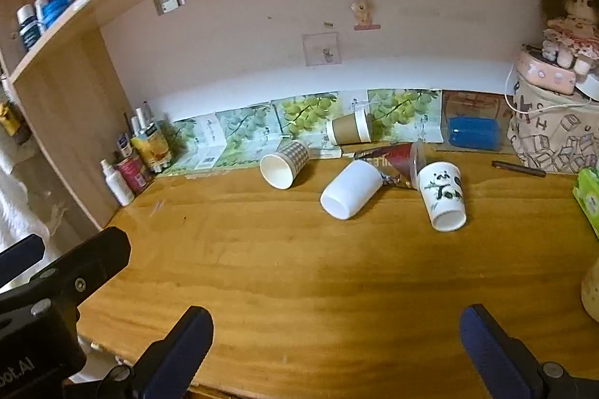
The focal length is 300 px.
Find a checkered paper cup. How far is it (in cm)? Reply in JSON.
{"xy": [284, 169], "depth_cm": 51.2}
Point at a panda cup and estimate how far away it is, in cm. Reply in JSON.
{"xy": [444, 195], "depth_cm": 39.0}
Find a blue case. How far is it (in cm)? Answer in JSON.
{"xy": [472, 133], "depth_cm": 50.9}
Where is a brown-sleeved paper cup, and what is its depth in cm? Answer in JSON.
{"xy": [350, 128], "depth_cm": 56.1}
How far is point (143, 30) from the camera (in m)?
0.46
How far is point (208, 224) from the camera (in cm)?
50.2
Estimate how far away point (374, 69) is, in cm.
52.1
